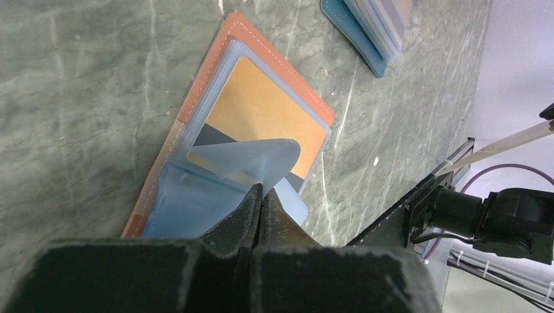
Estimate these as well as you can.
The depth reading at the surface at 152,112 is 11.8 centimeters.
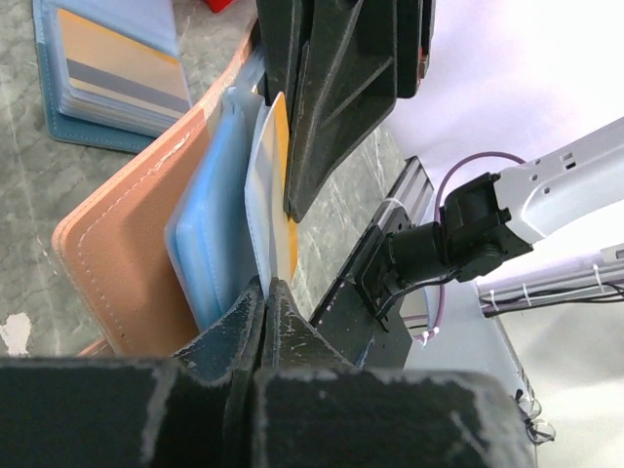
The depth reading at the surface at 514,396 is 78.3 centimeters.
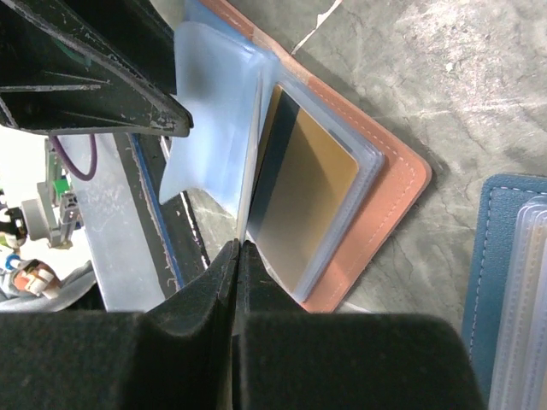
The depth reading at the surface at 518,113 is 9.9 centimeters.
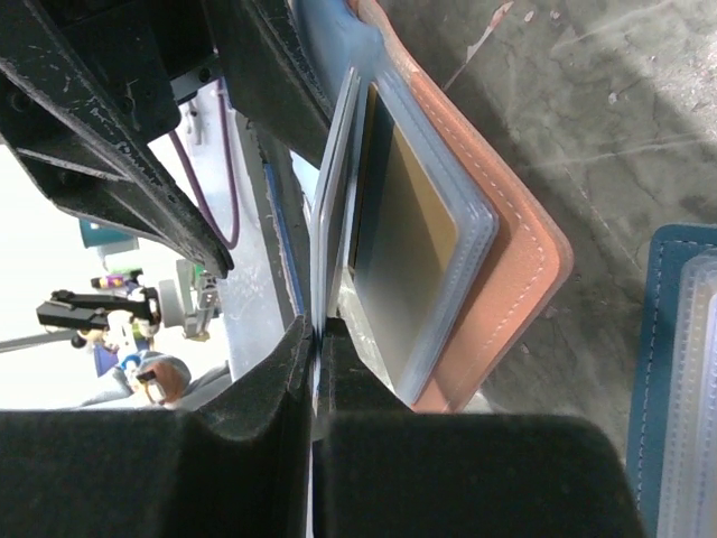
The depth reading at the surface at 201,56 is 19.1 centimeters.
